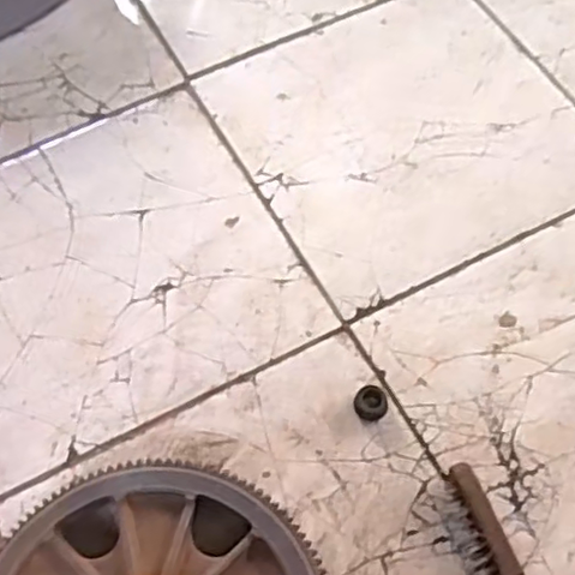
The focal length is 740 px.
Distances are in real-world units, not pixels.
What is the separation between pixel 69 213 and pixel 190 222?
0.144m

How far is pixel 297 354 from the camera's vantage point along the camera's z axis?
781 millimetres

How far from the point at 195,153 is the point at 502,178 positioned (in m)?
0.368

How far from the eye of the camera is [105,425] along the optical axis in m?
0.746

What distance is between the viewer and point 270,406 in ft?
2.462

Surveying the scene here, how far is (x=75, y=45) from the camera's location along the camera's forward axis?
101.1 centimetres

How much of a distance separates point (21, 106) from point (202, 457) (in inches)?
20.90

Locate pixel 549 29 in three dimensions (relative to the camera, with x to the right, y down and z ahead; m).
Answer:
(0.337, -0.328, 0.998)

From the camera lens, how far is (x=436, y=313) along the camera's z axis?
31.45 inches

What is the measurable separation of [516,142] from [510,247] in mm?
151

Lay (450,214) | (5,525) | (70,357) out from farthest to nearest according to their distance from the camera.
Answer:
(450,214) > (70,357) > (5,525)

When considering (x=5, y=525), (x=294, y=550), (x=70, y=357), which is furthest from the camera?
(x=70, y=357)

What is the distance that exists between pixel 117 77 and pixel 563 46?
569 mm

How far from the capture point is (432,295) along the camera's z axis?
81.1 cm

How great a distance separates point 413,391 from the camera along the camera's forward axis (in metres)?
0.755

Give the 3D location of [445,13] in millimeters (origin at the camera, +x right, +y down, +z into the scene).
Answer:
(208, -356, 1023)

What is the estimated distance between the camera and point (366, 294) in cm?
81.2

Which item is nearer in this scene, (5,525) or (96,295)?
(5,525)

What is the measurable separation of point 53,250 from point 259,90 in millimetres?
326

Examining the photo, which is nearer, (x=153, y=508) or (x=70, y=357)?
(x=153, y=508)

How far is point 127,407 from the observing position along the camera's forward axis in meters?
0.755

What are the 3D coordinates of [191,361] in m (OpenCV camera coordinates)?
(-0.101, 0.079, 0.780)

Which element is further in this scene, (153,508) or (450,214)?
(450,214)
